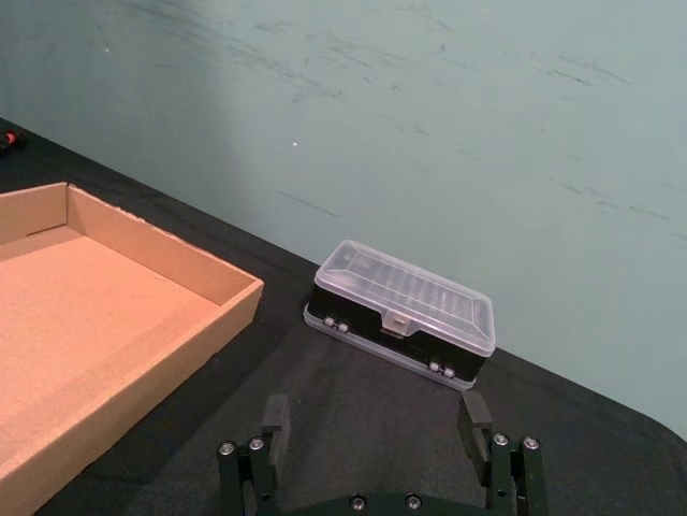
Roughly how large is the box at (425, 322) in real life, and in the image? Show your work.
True span ≈ 15.2 cm
Opposite edges: (316, 276), (492, 351)
Apparent span = sqrt((492 - 316)^2 + (351 - 276)^2) = 191 px
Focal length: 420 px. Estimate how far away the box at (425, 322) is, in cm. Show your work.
Distance = focal length * true span / apparent span = 420 * 15.2 / 191 = 33.4 cm
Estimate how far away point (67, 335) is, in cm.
27.4
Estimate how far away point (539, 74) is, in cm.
55.3
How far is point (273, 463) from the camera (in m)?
0.13
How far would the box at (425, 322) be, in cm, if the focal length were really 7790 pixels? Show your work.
Distance = focal length * true span / apparent span = 7790 * 15.2 / 191 = 619.9 cm
